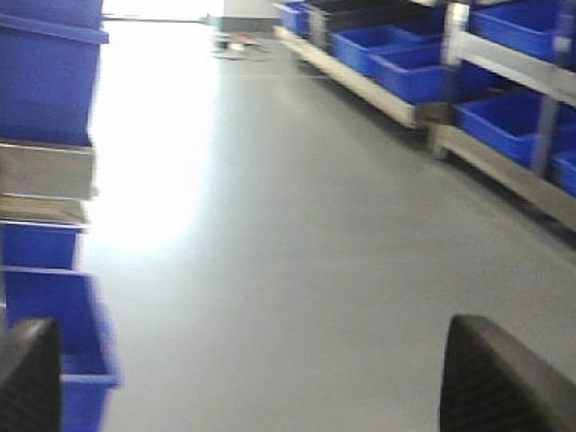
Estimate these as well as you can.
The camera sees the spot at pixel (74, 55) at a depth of three feet.
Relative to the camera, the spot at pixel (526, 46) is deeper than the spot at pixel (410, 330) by three feet.
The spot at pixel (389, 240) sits nine feet from the camera.
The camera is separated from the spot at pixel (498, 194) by ten feet.
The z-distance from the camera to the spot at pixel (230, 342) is seven feet.
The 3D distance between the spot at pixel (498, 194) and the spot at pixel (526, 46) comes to two feet.
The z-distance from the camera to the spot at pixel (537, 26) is ten feet.
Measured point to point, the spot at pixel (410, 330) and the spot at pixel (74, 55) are five feet apart.
